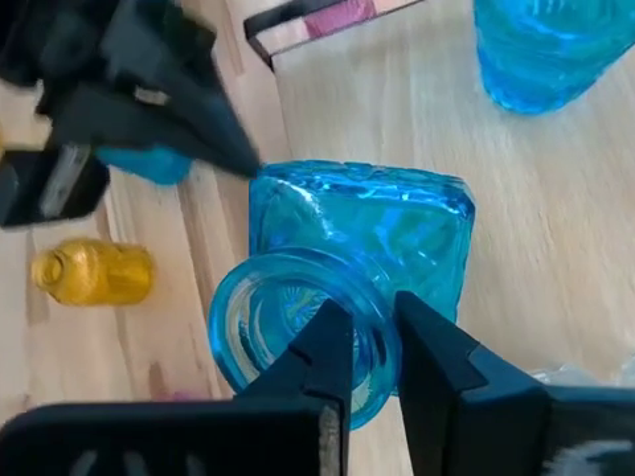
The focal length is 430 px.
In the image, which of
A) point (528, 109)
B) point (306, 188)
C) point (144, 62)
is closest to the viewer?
point (306, 188)

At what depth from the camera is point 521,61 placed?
159mm

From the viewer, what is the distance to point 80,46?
171 millimetres

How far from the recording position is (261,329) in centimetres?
12.1

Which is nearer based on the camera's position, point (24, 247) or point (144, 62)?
point (144, 62)

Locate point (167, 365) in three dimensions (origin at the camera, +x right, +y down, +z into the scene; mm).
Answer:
(-145, 124, 419)

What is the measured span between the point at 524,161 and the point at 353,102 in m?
0.10

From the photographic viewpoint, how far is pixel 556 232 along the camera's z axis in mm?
200

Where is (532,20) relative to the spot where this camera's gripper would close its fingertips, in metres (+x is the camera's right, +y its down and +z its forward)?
(0.058, -0.091, 0.031)

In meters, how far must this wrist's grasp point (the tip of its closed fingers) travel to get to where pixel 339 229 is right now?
0.03

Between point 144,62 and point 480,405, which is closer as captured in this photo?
point 480,405

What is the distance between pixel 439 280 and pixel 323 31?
185 mm

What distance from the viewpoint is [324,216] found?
0.12 metres

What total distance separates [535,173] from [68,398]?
0.48 metres

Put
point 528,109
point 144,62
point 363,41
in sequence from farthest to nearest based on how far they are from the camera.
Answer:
point 363,41 → point 528,109 → point 144,62

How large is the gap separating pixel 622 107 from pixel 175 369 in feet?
1.32

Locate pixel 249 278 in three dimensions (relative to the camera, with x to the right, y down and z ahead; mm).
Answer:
(-18, 11, 116)

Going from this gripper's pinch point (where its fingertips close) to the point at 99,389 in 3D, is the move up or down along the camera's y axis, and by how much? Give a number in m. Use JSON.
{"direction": "down", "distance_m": 0.135}

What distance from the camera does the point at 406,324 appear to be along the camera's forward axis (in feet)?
0.29

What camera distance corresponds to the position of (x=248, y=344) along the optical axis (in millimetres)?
122

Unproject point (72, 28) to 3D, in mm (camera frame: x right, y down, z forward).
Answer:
(-95, -81, 167)

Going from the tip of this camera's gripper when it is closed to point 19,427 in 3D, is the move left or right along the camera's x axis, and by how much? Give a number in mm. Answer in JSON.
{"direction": "left", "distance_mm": 39}

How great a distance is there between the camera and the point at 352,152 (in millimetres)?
235

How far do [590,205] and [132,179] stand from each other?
0.42 m

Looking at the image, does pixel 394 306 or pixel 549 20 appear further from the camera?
pixel 549 20

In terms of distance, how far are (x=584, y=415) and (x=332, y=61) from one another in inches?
9.45

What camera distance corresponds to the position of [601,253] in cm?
19.3
